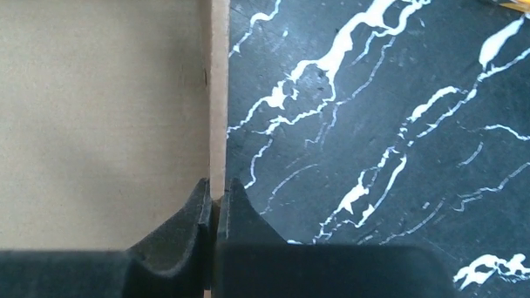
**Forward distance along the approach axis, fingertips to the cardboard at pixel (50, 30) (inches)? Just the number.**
2.1

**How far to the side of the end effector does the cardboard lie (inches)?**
left 2.7

